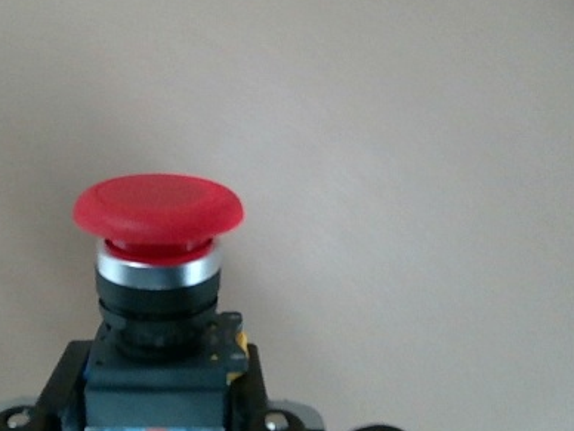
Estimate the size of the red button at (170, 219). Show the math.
Actual span: about 3.8 cm
Edge pixels: (74, 219), (241, 219)
Span in the image = 241 - 74 = 167 px
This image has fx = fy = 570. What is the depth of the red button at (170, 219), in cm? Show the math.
Distance from the camera = focal length * actual span / span in the image = 570 * 3.8 / 167 = 13.0 cm
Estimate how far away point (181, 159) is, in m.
0.369
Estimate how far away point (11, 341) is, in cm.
37.4
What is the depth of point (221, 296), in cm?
36.9
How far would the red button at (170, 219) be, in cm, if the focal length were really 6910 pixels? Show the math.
Distance from the camera = focal length * actual span / span in the image = 6910 * 3.8 / 167 = 157.2 cm
